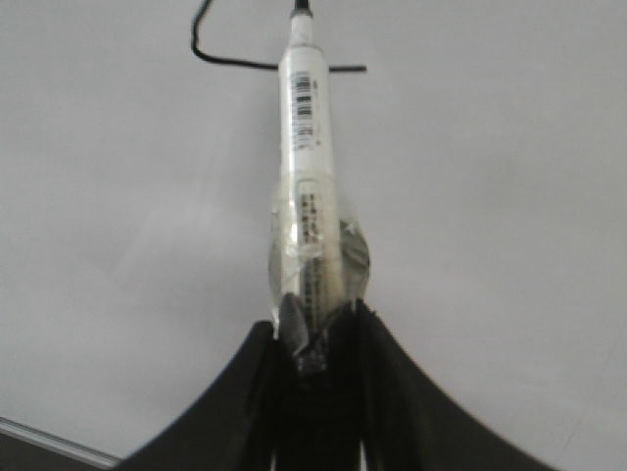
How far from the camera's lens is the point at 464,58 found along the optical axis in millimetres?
178

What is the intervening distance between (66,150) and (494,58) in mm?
194

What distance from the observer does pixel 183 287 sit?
25.6 cm

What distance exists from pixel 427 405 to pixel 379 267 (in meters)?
0.149

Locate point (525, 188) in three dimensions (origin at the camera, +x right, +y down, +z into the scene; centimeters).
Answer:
(8.6, -1.4, 19.4)

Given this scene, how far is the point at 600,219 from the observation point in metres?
0.194

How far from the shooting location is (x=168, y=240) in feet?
0.800

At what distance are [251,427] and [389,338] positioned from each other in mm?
39

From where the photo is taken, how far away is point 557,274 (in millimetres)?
207

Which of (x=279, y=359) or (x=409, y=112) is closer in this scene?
(x=279, y=359)

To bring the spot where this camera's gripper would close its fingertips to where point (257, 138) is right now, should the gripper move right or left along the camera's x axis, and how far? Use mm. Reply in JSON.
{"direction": "left", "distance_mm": 26}

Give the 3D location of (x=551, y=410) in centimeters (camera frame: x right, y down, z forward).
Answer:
(11.8, 9.1, 23.8)

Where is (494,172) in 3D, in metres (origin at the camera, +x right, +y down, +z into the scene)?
(0.073, -0.021, 0.194)

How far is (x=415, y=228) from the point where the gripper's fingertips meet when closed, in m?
0.108

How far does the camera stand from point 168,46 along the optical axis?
0.654 feet

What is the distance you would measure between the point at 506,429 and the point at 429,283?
9.4 centimetres

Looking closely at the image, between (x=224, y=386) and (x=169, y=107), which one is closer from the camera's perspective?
(x=224, y=386)

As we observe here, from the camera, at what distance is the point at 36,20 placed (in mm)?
206

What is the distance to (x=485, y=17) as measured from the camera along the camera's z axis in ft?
0.559

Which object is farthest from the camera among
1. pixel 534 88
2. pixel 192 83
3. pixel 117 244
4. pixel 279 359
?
pixel 117 244

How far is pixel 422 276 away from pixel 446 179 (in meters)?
0.048

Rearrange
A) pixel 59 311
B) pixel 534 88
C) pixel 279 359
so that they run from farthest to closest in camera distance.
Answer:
pixel 59 311 → pixel 534 88 → pixel 279 359

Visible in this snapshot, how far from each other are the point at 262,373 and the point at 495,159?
0.142 m

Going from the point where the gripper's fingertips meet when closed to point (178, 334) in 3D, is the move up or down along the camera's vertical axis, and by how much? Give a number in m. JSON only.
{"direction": "down", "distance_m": 0.030}

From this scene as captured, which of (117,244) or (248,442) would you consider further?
(117,244)

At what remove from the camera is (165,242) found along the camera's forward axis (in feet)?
0.803

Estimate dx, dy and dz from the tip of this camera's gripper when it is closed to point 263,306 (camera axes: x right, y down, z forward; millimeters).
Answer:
(-28, 11, 134)
